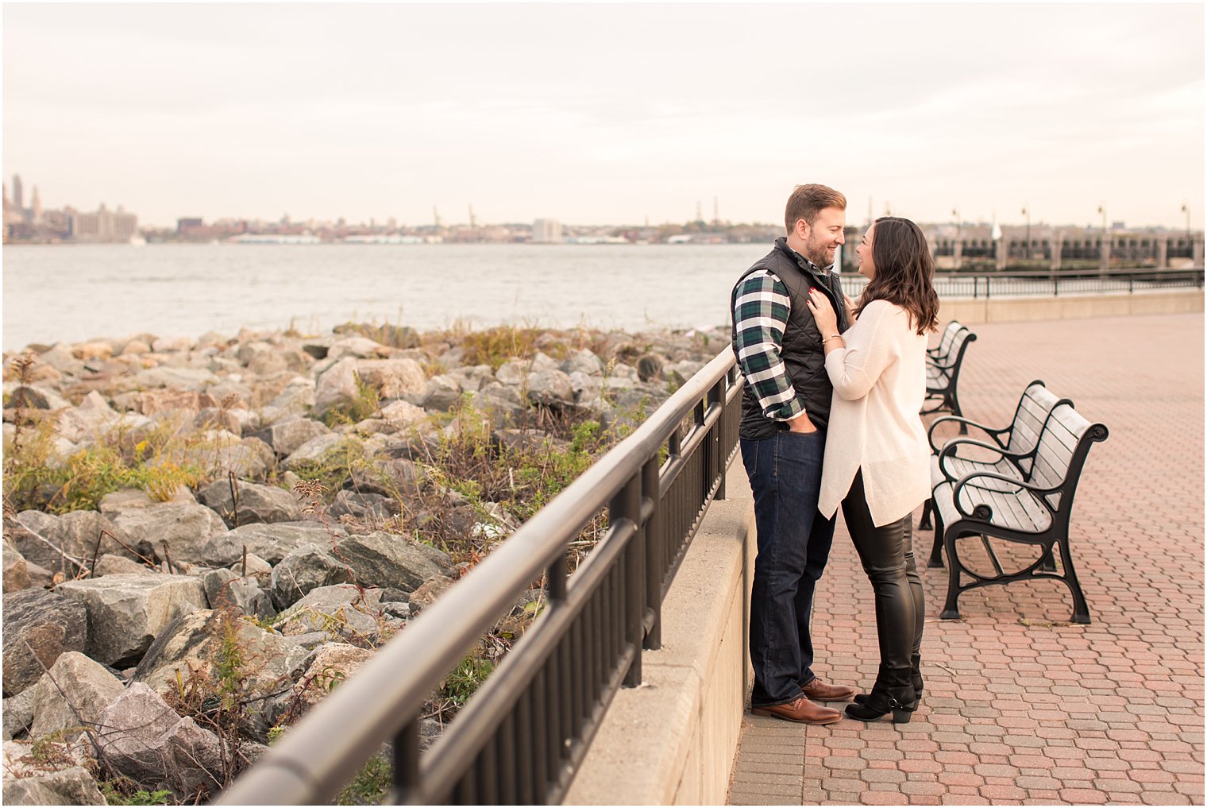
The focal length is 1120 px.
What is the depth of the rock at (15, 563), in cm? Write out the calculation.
Edge pixels: (6, 540), (9, 593)
Actual size ≈ 33.3 cm
Apparent size = √((9 − 6)² + (593 − 540)²) = 53 px
Distance = focal length × actual size / apparent size = 1120 × 33.3 / 53 = 703.7 cm
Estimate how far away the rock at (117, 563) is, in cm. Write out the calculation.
Edge pixels: (93, 573), (147, 569)
Actual size ≈ 35.1 cm
Apparent size = √((147 − 93)² + (573 − 569)²) = 54 px
Distance = focal length × actual size / apparent size = 1120 × 35.1 / 54 = 728.0 cm
